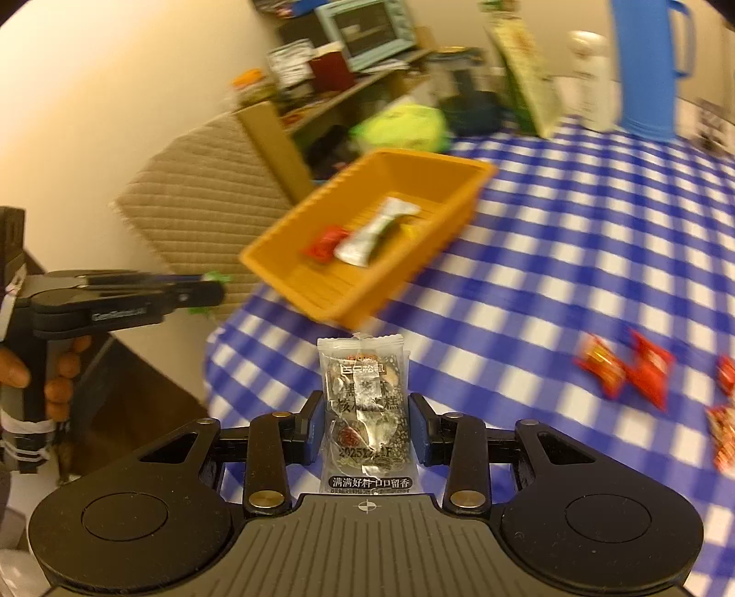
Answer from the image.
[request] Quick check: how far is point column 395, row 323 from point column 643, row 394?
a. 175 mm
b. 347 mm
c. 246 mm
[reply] c.
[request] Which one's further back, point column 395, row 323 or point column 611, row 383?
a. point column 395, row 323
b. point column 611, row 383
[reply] a.
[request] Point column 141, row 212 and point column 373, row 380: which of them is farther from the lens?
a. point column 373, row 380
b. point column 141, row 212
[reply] b.
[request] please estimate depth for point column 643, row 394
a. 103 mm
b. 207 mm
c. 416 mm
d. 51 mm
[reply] b.
